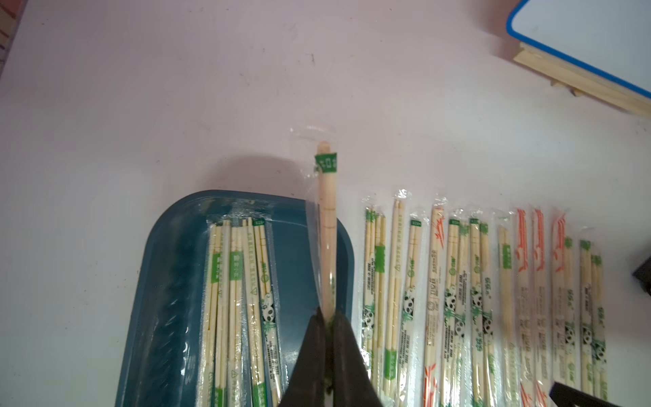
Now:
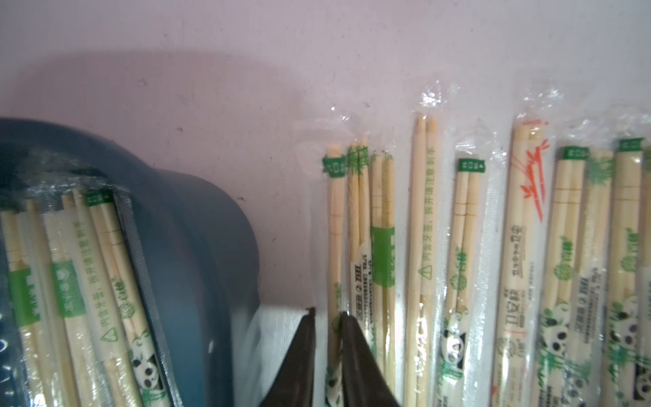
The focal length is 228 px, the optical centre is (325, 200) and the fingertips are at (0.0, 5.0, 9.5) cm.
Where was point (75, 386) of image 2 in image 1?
[229, 318]
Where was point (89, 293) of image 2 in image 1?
[248, 268]
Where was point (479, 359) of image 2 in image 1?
[420, 311]
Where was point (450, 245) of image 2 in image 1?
[407, 256]
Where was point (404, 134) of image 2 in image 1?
[390, 207]
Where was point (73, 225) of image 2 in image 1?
[246, 234]
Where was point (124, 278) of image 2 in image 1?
[265, 262]
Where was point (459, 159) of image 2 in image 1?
[411, 220]
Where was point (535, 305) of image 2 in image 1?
[442, 286]
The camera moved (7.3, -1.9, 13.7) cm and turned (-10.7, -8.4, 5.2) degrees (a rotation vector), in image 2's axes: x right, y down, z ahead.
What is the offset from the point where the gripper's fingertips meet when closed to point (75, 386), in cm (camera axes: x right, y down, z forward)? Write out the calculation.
In image 1: (229, 318)
Lens distortion: small
Without the rotation = (229, 318) rotated by (10.7, 8.4, -5.2) degrees = (280, 270)
Shift in x = 280 - 75 = 205 px
Pixels from centre = 280 - 325 = -45 px
Depth = (focal length · move right - pixels from centre · move ahead) / shift = (228 · 7.3 - (-45) · 13.7) / 205 = (1664.4 - (-616.5)) / 205 = 2280.9 / 205 = 11.1 cm
Right of the camera ≈ -12.2 cm
Down from the camera ≈ 8.5 cm
Offset = (right, down, depth) - fingertips = (-12.2, 8.5, 11.1) - (0.0, 5.0, 9.5) = (-12.2, 3.5, 1.6) cm
If I closed now, would that point be between the fingertips? no
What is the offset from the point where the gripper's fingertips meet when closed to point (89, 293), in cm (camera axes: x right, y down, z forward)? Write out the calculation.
In image 1: (248, 268)
Lens distortion: small
Without the rotation = (248, 268) rotated by (10.7, 8.4, -5.2) degrees = (290, 227)
Shift in x = 290 - 89 = 201 px
Pixels from centre = 290 - 325 = -35 px
Depth = (focal length · move right - pixels from centre · move ahead) / shift = (228 · 7.3 - (-35) · 13.7) / 201 = (1664.4 - (-479.5)) / 201 = 2143.9 / 201 = 10.7 cm
Right of the camera ≈ -11.1 cm
Down from the camera ≈ 4.1 cm
Offset = (right, down, depth) - fingertips = (-11.1, 4.1, 10.7) - (0.0, 5.0, 9.5) = (-11.1, -0.9, 1.2) cm
If I closed now, would that point be between the fingertips? no
